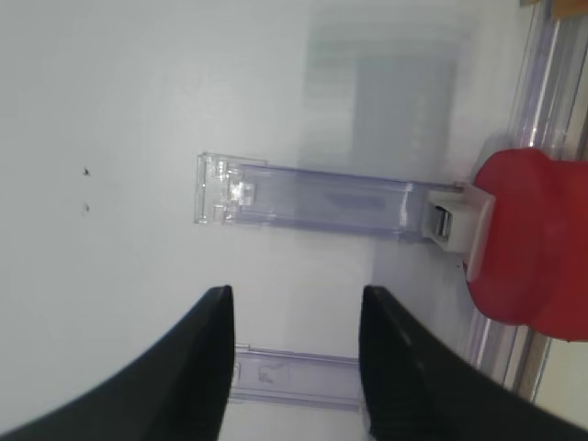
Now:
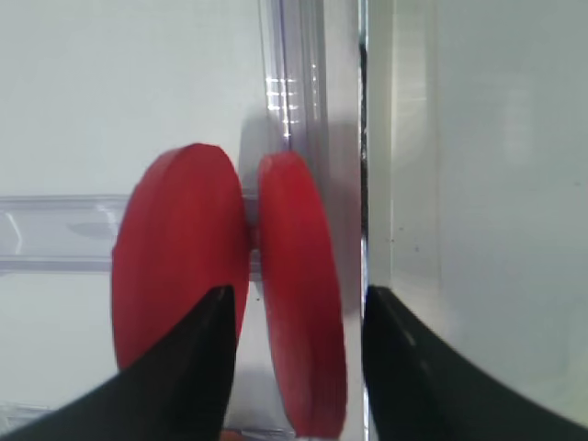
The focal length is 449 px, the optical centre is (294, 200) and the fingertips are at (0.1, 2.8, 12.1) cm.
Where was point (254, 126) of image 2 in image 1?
[496, 139]
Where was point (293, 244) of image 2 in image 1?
out of view
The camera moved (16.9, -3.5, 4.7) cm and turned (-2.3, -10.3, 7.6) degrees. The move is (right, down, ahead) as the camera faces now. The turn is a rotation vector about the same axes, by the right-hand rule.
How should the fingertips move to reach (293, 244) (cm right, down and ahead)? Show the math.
Same point in image 1: out of view, so can't triangulate
Estimated depth ≈ 10.5 cm
Right of the camera = (x - centre x) * depth / focal length = (293 - 294) * 10.5 / 449 = 0.0 cm
Down from the camera = (y - centre y) * depth / focal length = (244 - 200) * 10.5 / 449 = 1.0 cm
From the fingertips = (right, down, depth) - fingertips = (0.0, 1.0, 10.5) - (0.1, 2.8, 12.1) = (-0.1, -1.8, -1.6) cm
Between the fingers? no
